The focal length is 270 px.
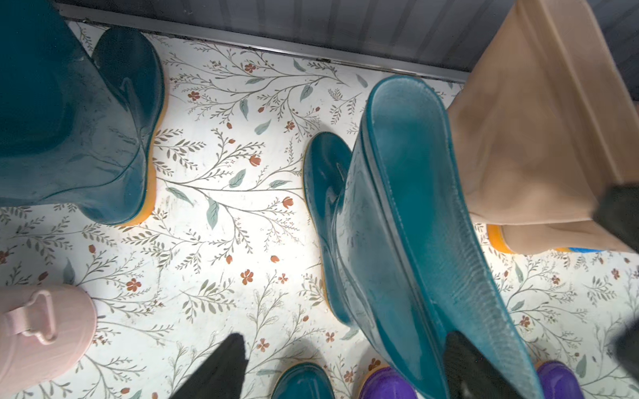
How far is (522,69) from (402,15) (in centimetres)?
29.2

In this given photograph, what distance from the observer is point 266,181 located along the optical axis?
0.389 m

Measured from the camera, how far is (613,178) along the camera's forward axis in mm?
141

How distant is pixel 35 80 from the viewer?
0.189 meters

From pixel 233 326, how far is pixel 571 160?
0.364 metres

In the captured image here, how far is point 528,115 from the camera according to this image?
186 millimetres

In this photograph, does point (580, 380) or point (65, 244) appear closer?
point (65, 244)

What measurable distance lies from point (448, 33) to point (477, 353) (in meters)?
0.505

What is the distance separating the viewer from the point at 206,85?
412 mm

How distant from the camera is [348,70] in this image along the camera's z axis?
45.0cm

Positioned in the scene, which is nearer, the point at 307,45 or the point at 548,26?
the point at 548,26

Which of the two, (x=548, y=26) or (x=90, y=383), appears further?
(x=90, y=383)

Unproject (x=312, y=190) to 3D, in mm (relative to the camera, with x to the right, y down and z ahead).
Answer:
(-7, -12, 366)

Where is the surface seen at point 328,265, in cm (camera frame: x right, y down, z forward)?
(1.4, 7.8, 35.0)

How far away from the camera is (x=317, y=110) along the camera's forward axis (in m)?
0.425

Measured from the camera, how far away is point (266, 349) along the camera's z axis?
1.117ft

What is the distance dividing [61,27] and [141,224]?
20.9 centimetres

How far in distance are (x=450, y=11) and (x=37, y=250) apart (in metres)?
0.625

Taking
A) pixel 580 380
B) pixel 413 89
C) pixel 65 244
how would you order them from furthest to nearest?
pixel 580 380 → pixel 65 244 → pixel 413 89

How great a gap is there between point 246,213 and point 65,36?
0.743 feet

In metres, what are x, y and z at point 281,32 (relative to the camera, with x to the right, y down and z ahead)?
(-0.063, -0.268, 0.460)

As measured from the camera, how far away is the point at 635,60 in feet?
1.490

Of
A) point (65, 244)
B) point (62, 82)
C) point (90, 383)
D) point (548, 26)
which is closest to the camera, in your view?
point (548, 26)
